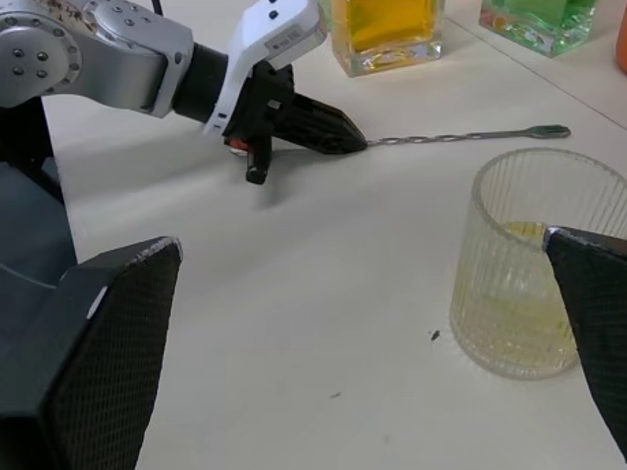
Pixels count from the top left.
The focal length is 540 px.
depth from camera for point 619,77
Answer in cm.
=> approx. 44.7 centimeters
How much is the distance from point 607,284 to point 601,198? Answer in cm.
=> approx. 17.5 centimeters
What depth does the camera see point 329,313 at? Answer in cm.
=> approx. 29.7 centimeters
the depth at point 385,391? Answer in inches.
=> approx. 10.4 inches
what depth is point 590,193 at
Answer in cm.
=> approx. 24.0 centimeters
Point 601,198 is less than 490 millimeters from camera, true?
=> yes
